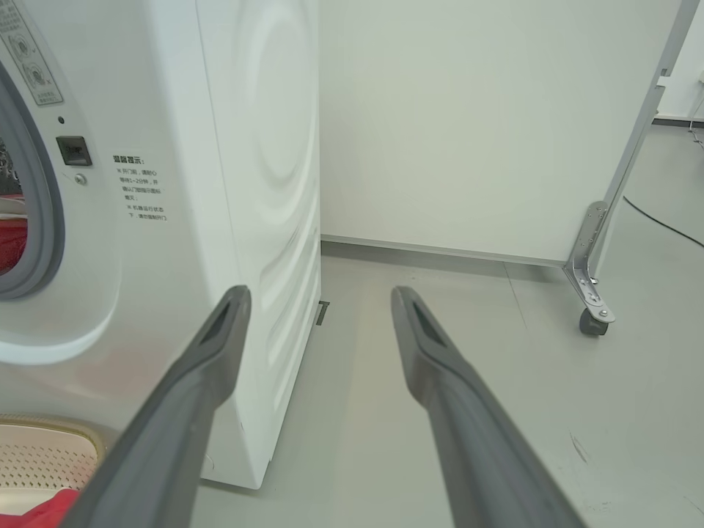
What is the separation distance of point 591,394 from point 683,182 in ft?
5.084

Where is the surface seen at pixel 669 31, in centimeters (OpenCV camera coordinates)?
(52.0, -38.1, 65.3)

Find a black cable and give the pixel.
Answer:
(702, 245)

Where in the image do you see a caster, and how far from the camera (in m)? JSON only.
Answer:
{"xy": [592, 292], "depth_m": 0.829}

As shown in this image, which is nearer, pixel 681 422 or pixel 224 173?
pixel 224 173

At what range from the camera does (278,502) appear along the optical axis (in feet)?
1.516

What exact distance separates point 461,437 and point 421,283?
0.874 meters

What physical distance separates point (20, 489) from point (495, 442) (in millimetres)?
675

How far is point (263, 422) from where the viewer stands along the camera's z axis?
444 millimetres

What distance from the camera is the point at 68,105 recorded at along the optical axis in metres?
0.223

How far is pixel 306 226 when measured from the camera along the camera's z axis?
624 mm

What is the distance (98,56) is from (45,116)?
0.261 ft

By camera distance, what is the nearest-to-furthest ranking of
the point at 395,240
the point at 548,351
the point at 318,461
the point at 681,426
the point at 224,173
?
1. the point at 224,173
2. the point at 318,461
3. the point at 681,426
4. the point at 548,351
5. the point at 395,240

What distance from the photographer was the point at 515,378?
2.250ft

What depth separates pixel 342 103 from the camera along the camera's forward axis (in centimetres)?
77.5

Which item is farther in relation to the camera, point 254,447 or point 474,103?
point 474,103

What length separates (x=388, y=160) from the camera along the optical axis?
2.705 ft

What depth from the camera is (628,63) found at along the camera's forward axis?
68.3 centimetres

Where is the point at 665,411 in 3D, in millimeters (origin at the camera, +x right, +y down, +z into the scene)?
(526, 249, 635)
